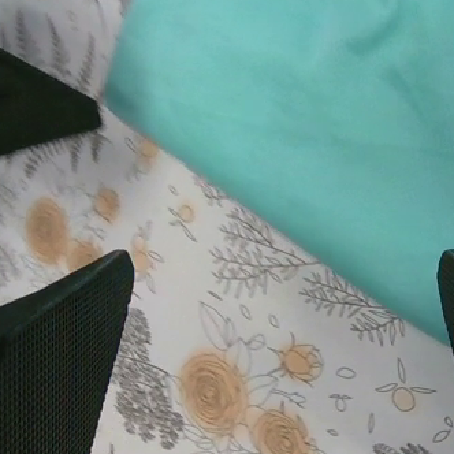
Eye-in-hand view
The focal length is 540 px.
Q1. The teal cloth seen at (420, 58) left of the gripper? Answer yes or no.
A1. no

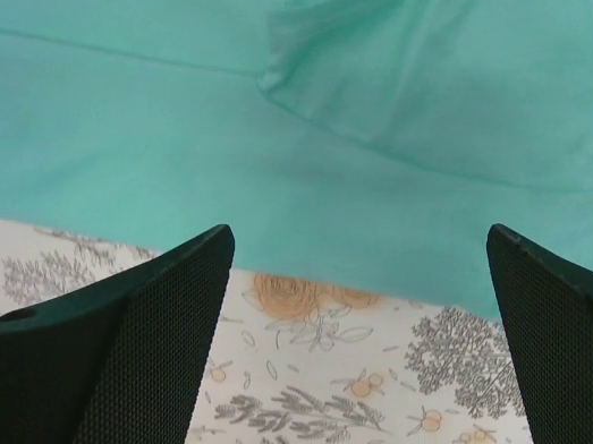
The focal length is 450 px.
Q2. The teal cloth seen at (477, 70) left of the gripper? Answer yes or no.
A2. no

